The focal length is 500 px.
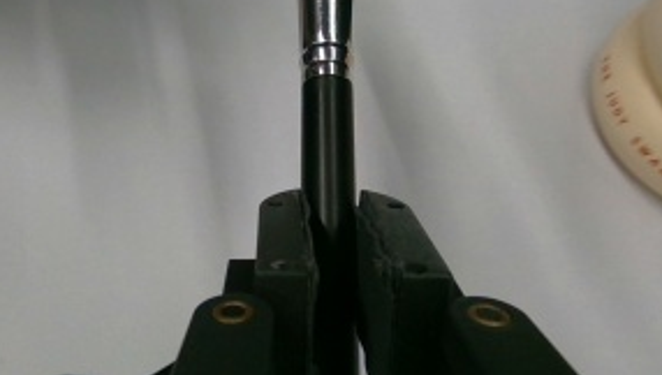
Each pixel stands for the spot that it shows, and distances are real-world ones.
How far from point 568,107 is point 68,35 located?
0.726ft

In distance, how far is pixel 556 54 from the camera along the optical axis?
23.6cm

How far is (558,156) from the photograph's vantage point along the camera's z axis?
212 millimetres

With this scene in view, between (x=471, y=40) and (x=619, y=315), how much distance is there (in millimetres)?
128

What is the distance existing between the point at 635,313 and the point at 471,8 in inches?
5.78

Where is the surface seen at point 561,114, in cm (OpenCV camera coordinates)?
(9.6, -3.0, 22.1)

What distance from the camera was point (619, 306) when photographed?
187 millimetres

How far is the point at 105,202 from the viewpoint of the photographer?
0.19 m

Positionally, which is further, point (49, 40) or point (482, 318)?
point (49, 40)

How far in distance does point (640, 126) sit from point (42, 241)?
22.1 cm

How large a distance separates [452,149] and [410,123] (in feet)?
0.07

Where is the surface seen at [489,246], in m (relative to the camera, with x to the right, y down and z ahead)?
(0.058, 0.022, 0.193)

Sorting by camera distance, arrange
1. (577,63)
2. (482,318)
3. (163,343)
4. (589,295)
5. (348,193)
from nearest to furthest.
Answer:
1. (482,318)
2. (348,193)
3. (163,343)
4. (589,295)
5. (577,63)

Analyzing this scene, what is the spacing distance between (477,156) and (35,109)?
0.603 ft

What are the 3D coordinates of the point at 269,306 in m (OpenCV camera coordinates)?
(-0.009, 0.017, 0.069)

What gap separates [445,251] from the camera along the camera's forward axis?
19.0 centimetres

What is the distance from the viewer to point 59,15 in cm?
22.2

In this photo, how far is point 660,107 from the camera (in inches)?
7.25

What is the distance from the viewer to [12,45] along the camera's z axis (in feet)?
0.70

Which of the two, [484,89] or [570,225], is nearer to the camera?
[570,225]

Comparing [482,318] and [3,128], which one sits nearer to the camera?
[482,318]

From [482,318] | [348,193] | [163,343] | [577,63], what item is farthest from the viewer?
[577,63]

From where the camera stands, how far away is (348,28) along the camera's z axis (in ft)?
0.33
